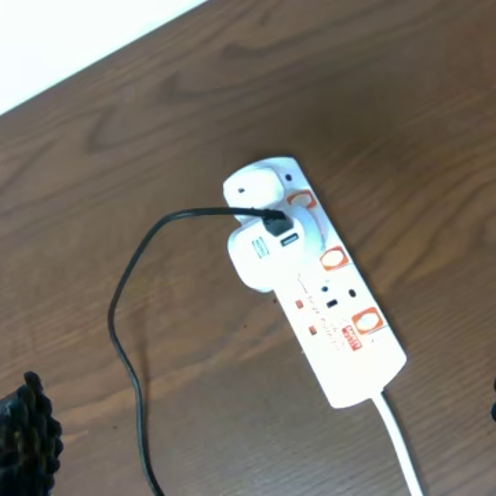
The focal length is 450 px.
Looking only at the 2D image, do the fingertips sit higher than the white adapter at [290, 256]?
No.
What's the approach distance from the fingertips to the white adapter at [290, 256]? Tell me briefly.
21.6cm forward.
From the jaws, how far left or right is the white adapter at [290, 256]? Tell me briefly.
Close to 2.0cm to the right.
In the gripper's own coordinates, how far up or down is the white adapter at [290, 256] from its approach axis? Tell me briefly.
It's 6.9cm down.
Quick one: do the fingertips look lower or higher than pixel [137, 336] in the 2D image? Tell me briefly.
The fingertips are lower in the 2D image.
